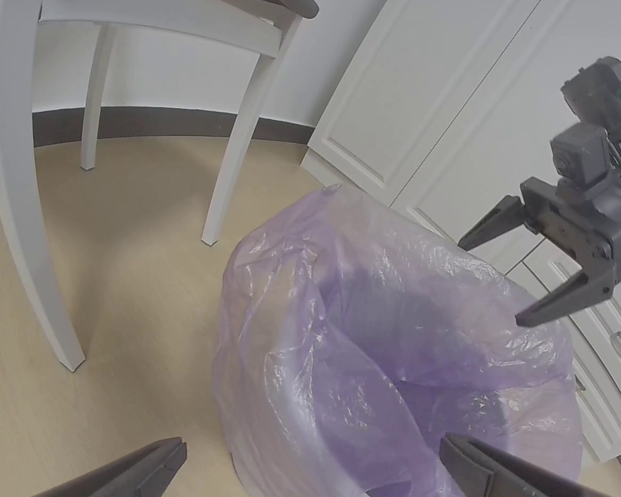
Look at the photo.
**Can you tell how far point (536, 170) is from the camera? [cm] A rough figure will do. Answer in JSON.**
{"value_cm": 61}

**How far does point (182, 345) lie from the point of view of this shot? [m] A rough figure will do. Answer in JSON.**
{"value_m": 0.36}

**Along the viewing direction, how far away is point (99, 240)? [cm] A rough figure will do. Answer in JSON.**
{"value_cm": 42}

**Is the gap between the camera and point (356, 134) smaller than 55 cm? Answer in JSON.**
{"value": false}

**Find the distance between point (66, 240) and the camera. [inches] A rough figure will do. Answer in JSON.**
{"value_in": 15}

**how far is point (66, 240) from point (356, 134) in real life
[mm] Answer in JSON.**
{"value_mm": 851}

